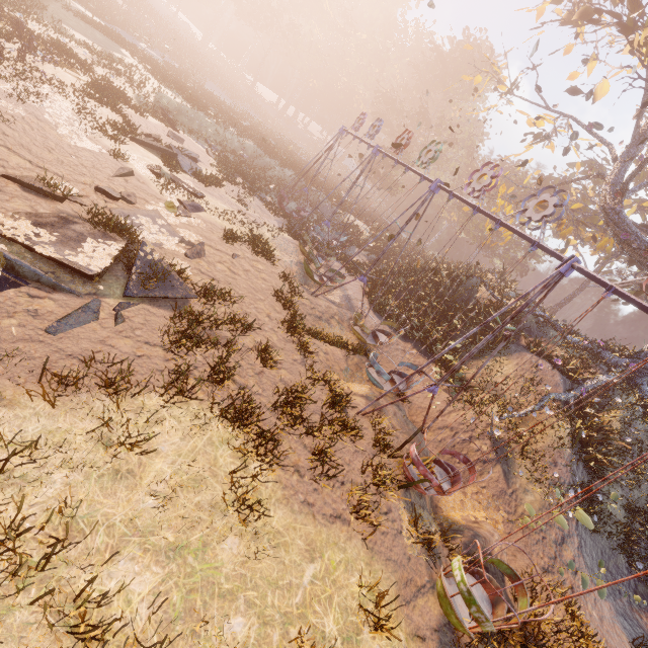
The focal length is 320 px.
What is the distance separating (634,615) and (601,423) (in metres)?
5.97

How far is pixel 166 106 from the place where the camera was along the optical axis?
21.5 meters

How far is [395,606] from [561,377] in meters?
13.5

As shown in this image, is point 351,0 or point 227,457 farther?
point 351,0

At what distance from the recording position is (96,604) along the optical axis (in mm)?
3479

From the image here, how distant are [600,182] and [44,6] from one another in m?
47.4

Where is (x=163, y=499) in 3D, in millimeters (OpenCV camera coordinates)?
(-2202, 2410, 4445)

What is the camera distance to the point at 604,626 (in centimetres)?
931

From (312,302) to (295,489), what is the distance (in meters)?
8.14

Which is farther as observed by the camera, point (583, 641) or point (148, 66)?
point (148, 66)

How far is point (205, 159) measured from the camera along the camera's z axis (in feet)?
63.4

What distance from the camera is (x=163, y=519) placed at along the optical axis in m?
4.37

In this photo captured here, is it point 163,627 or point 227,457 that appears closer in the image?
point 163,627

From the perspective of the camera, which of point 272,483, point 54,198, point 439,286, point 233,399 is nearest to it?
point 272,483

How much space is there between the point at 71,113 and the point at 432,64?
187 ft

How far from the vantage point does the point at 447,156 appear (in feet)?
179

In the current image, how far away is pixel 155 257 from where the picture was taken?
8.09 meters

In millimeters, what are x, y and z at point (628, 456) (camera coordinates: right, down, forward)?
(11980, 5203, 12758)

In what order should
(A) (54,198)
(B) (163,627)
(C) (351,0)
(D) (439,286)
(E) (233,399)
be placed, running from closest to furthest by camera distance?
(B) (163,627) → (E) (233,399) → (A) (54,198) → (D) (439,286) → (C) (351,0)

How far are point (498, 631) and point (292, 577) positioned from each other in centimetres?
488

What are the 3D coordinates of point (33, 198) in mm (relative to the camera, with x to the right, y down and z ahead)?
(-6883, -2967, 7688)

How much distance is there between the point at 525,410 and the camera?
12.5 metres

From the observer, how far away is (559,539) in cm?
1037
